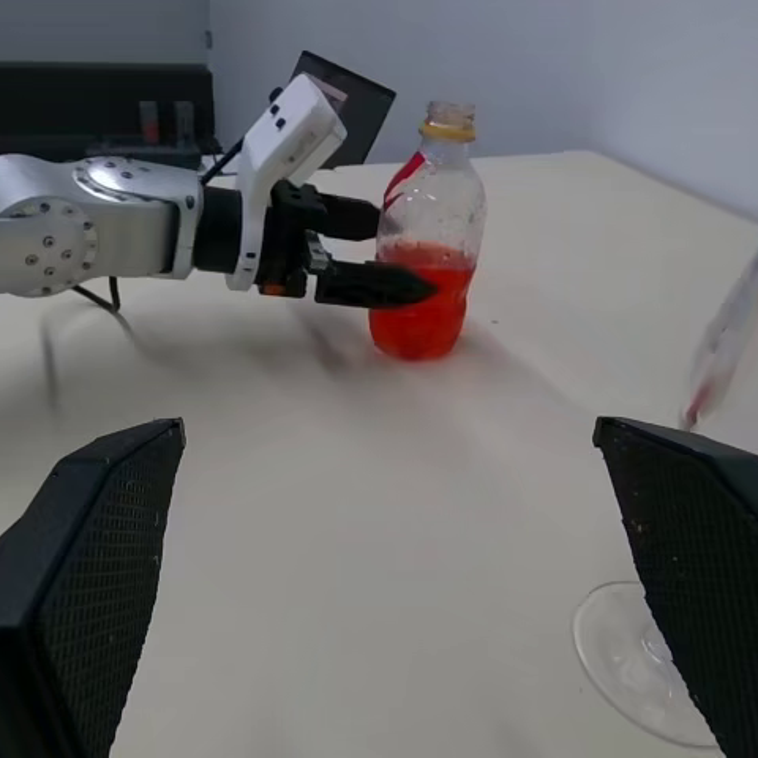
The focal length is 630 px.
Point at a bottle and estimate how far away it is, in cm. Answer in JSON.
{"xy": [436, 206], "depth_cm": 34.2}
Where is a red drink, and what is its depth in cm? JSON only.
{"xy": [419, 332], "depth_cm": 38.3}
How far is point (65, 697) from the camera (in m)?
0.061
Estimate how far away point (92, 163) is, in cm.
32.2
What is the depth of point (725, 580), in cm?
7.1
